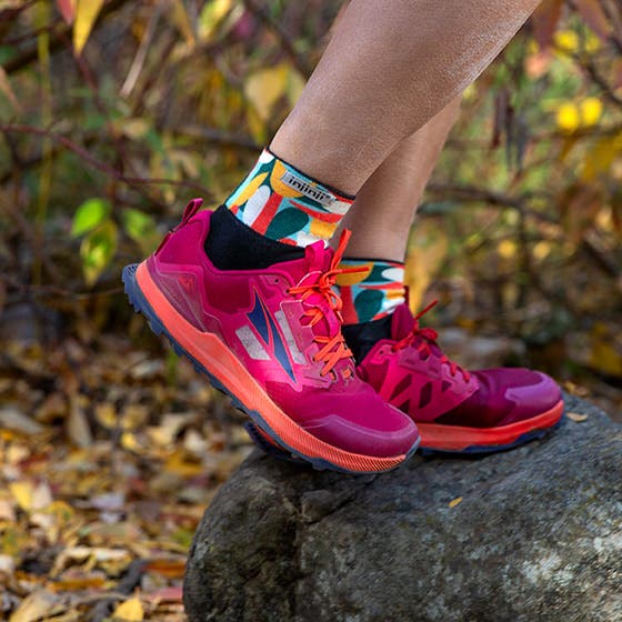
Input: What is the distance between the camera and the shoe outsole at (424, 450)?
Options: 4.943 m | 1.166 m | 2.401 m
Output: 1.166 m
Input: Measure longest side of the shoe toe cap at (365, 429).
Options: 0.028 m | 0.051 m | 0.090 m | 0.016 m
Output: 0.090 m
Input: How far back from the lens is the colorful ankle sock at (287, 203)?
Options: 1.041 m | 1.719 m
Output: 1.041 m
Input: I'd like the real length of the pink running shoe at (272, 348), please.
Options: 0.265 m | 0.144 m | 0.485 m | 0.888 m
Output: 0.265 m
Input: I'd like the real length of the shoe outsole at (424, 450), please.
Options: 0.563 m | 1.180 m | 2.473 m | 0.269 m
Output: 0.269 m
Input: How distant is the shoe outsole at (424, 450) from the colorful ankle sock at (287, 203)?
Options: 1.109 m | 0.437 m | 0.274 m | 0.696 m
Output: 0.274 m
